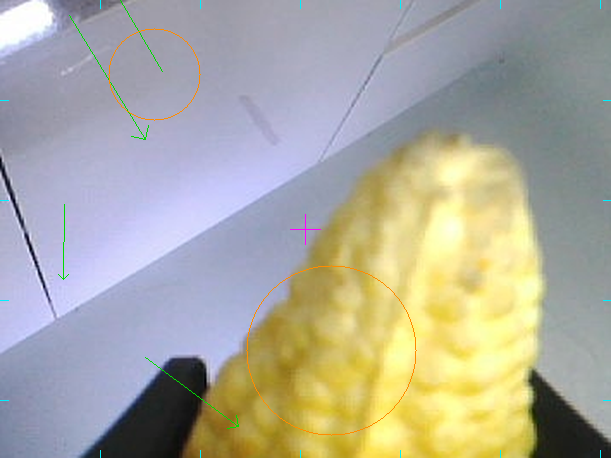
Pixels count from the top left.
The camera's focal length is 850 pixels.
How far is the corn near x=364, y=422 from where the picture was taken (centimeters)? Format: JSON {"value_cm": 8.6}
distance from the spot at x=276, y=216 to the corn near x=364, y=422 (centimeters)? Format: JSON {"value_cm": 123.7}
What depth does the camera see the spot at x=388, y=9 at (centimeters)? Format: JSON {"value_cm": 77.5}
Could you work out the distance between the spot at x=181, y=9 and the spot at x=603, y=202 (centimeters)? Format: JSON {"value_cm": 108.6}
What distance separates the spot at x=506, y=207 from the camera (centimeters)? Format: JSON {"value_cm": 9.1}
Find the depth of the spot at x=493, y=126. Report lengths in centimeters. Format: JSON {"value_cm": 142.7}
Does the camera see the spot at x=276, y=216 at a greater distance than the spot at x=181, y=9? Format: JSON {"value": true}
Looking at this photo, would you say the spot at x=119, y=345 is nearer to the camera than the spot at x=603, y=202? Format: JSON {"value": true}
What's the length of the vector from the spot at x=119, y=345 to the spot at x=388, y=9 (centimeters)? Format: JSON {"value_cm": 66.2}
